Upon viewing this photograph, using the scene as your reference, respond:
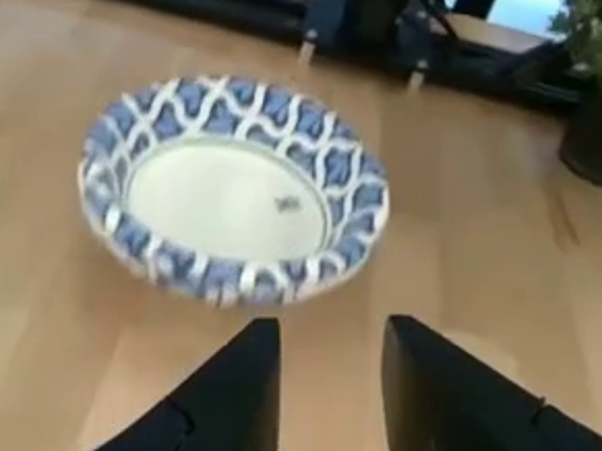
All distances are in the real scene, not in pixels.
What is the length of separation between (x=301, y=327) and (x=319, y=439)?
0.236ft

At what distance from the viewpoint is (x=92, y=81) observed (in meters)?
0.525

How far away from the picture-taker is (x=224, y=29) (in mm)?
636

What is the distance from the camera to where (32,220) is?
407 millimetres

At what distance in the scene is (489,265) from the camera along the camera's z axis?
48.0 cm

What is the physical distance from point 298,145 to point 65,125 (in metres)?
0.173

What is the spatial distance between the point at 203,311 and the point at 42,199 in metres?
0.132

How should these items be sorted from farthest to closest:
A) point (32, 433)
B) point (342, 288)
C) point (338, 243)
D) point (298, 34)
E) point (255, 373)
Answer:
point (298, 34)
point (342, 288)
point (338, 243)
point (32, 433)
point (255, 373)

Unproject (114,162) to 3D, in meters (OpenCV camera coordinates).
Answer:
(-0.114, -0.038, 0.403)

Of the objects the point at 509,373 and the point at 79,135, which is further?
the point at 79,135

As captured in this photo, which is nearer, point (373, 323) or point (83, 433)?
point (83, 433)

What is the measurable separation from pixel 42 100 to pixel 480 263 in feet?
1.127

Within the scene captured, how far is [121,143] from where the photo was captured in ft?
1.352

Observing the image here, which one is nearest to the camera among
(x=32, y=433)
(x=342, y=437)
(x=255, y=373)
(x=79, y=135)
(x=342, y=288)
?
(x=255, y=373)

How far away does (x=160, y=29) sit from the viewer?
0.609m

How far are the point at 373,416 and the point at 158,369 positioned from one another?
0.390 ft

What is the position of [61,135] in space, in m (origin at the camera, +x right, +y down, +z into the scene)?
(-0.172, -0.064, 0.470)

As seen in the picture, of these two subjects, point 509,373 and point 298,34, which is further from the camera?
point 298,34

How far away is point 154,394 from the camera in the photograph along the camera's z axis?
342 mm

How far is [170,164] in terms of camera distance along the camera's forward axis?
449mm

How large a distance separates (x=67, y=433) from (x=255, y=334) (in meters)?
0.257

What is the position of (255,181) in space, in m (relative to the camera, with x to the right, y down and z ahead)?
(-0.032, -0.030, 0.453)

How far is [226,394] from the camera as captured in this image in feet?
0.243
